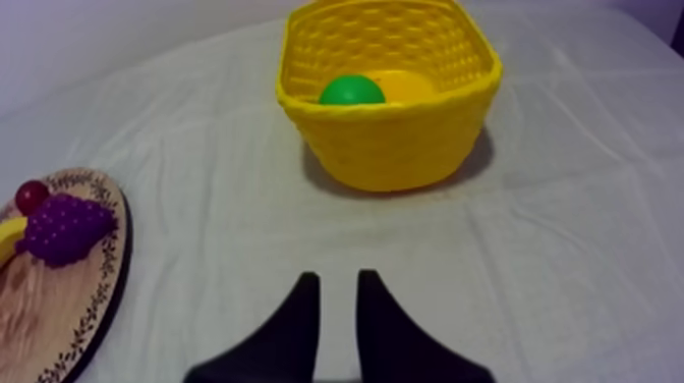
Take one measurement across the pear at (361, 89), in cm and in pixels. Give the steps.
Actual span ≈ 5.2 cm
Opposite edges: (324, 89), (381, 89)
Span in pixels = 381 - 324 = 57 px
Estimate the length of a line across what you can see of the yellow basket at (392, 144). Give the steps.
Actual span ≈ 16.0 cm
Opposite edges: (277, 96), (494, 96)
Span in pixels = 494 - 277 = 217 px
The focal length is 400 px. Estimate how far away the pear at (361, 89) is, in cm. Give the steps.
Depth = focal length * actual span / span in pixels = 400 * 5.2 / 57 = 36.5 cm
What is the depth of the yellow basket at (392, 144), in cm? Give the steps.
Depth = focal length * actual span / span in pixels = 400 * 16.0 / 217 = 29.5 cm
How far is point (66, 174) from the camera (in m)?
0.39
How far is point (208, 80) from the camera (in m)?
0.50
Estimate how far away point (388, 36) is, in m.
0.43
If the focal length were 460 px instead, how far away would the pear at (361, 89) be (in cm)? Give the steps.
Depth = focal length * actual span / span in pixels = 460 * 5.2 / 57 = 42.0 cm
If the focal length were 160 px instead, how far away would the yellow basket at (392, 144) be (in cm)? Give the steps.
Depth = focal length * actual span / span in pixels = 160 * 16.0 / 217 = 11.8 cm
